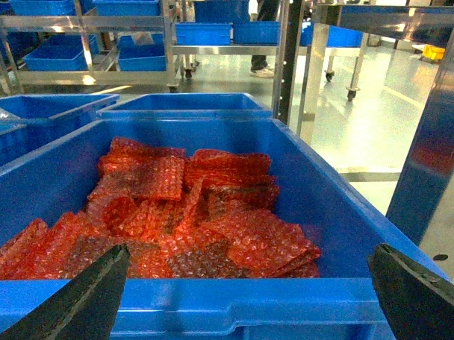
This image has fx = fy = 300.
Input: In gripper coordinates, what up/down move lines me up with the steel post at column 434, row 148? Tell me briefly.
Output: Go 2.3 cm down.
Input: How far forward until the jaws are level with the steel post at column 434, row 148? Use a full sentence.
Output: The along-axis distance from the fingertips to the steel post at column 434, row 148 works out to 14.5 cm.
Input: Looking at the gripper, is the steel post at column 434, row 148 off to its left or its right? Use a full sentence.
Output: To reach the steel post at column 434, row 148, the hand has to go right.
